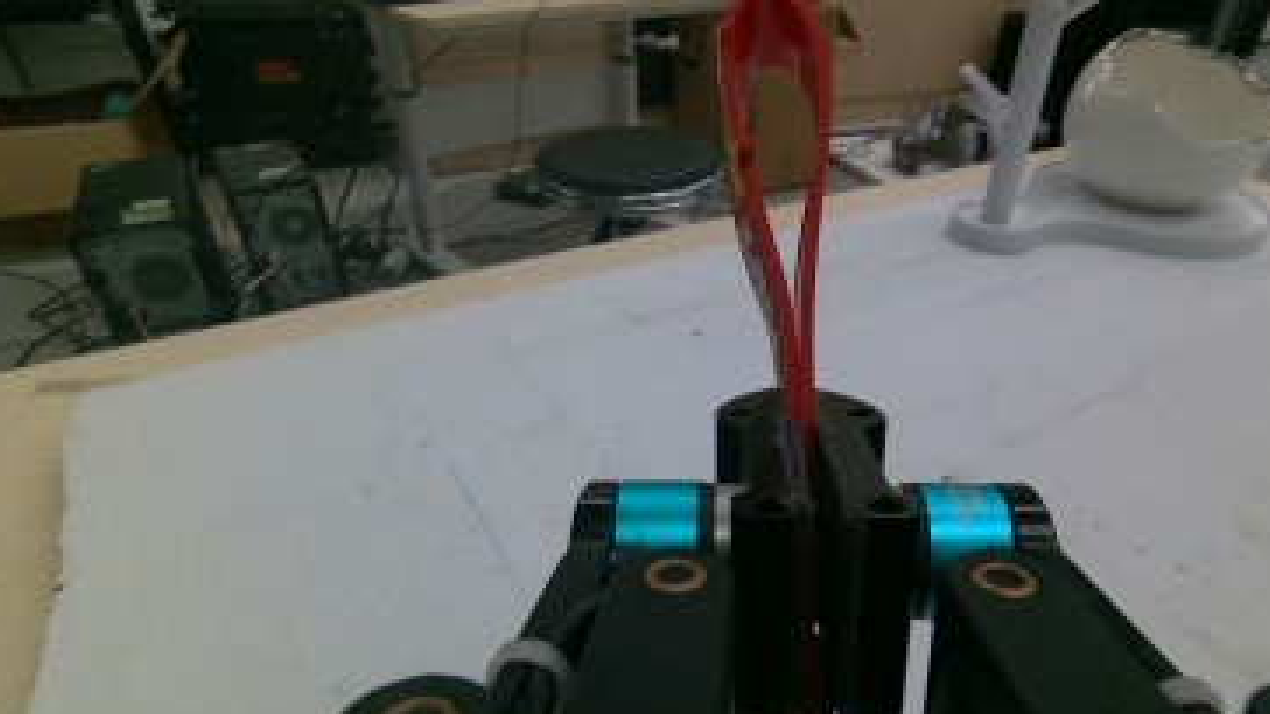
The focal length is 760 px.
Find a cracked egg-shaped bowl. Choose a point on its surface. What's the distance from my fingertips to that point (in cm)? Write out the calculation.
Where the fingertips would meet: pixel (785, 470), depth ~ 11.4 cm
Cracked egg-shaped bowl: pixel (1170, 131), depth ~ 48.9 cm
Ahead = object depth - fingertip depth = 48.9 - 11.4 = 37.5 cm
Right of the fingertips ~ 28.1 cm
Down from the fingertips ~ -19.5 cm
Straight-line distance = sqrt(ahead**2 + right**2 + down**2) = sqrt(37.5**2 + 28.1**2 + (-19.5)**2) = 50.8 cm
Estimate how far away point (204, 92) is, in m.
2.165
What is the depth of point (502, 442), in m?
0.322
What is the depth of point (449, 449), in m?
0.316
